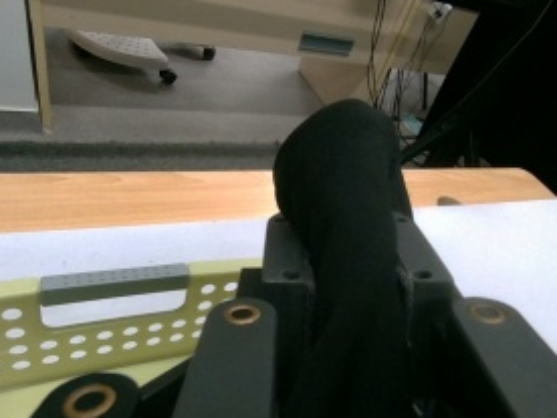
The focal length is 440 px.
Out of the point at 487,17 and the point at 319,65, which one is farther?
the point at 319,65

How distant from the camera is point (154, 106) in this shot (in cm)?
162.4

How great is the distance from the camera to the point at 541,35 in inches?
52.20

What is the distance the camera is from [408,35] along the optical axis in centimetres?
160.6

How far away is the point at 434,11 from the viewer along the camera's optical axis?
1.56 metres

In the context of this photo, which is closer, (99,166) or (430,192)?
(430,192)

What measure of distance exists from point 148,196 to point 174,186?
0.104 feet

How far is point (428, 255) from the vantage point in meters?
0.09

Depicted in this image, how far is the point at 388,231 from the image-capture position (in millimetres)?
88

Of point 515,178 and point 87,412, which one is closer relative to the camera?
point 87,412

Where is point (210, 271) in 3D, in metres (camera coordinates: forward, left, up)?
(0.268, 0.041, -0.038)

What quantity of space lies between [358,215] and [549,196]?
736mm

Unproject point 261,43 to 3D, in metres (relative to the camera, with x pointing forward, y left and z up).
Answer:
(1.455, 0.054, 0.543)

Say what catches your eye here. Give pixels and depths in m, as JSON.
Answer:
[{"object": "rounded hump", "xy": [342, 180], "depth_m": 0.095}]

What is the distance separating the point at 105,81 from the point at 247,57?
74.9cm

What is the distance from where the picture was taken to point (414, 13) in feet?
5.07

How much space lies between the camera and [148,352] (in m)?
0.29

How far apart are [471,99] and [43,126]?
4.507 ft
